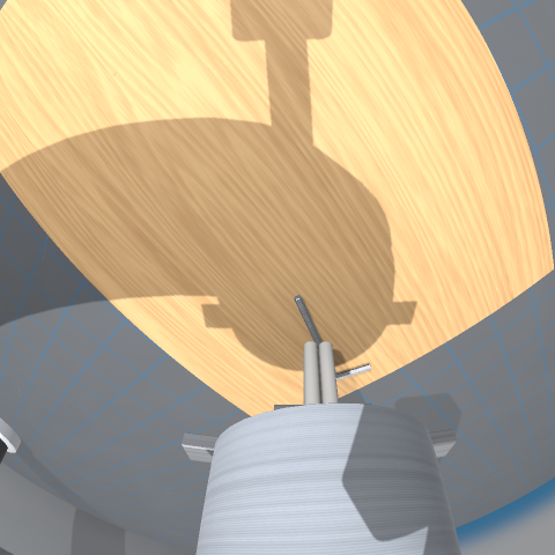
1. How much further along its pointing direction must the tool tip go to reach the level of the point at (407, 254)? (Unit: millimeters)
About 11 millimeters
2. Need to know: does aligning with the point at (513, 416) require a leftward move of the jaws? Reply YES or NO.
NO
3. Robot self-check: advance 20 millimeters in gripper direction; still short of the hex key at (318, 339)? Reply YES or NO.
NO
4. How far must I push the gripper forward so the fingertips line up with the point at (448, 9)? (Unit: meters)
About 0.012 meters
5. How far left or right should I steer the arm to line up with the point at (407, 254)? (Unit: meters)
Right: 0.039 meters
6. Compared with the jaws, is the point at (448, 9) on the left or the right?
Right
